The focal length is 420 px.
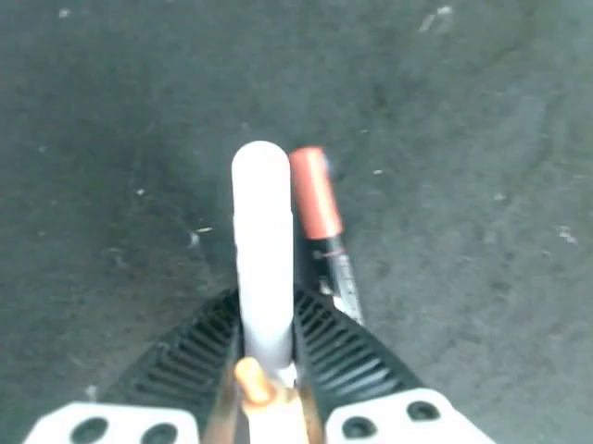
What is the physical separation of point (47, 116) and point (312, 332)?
0.088 meters

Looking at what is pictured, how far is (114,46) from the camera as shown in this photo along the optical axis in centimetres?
10.8

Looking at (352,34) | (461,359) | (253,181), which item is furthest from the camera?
(461,359)

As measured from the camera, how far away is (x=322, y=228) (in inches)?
5.02

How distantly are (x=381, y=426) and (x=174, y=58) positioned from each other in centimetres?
10.0

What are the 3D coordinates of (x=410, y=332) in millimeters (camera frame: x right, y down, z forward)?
(36, 39, 148)

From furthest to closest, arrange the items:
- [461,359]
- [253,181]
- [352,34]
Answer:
1. [461,359]
2. [352,34]
3. [253,181]

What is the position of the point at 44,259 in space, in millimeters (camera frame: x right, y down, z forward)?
(-73, 10, 116)

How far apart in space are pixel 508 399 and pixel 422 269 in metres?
0.069

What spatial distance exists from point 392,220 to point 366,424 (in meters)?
0.073

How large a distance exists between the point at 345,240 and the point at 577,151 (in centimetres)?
8.9

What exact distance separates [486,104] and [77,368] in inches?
5.94

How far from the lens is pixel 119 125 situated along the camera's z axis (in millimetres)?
112

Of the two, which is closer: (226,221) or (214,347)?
(214,347)

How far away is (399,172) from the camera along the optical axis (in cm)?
13.2

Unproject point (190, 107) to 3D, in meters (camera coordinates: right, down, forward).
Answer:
(-0.032, -0.032, 0.115)

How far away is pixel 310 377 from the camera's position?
0.090m

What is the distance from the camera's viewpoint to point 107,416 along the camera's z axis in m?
0.073

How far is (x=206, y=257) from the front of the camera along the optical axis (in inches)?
4.98

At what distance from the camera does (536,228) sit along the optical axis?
14.9cm

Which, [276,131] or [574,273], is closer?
[276,131]

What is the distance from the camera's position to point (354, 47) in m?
0.122

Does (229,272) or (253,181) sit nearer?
(253,181)
